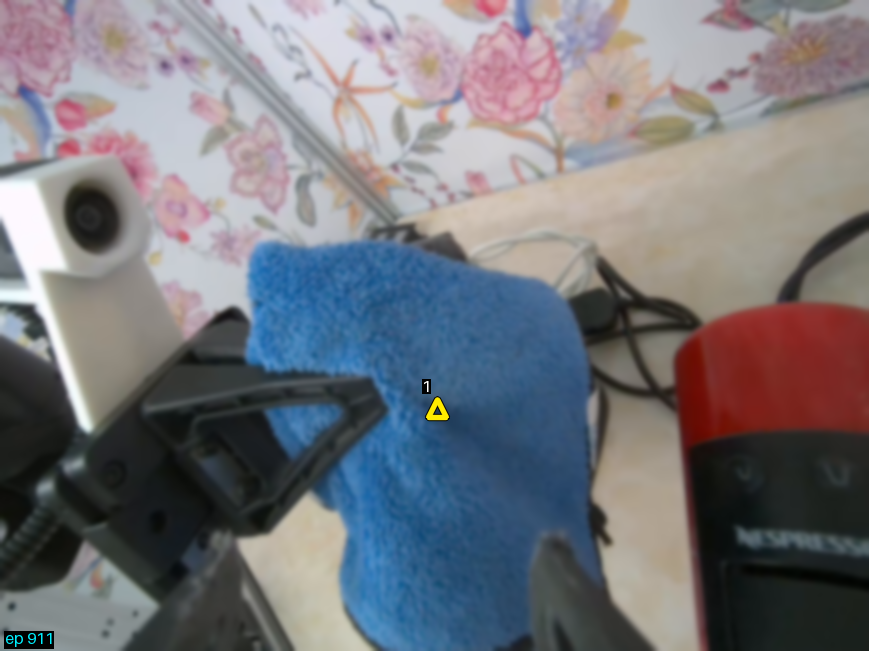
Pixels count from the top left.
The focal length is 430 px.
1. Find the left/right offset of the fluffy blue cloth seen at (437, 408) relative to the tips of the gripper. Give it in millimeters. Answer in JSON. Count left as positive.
{"left_mm": -15}
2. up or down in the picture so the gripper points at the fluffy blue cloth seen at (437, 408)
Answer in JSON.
{"answer": "up"}
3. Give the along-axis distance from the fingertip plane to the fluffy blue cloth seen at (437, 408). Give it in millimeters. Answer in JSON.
{"answer_mm": 41}
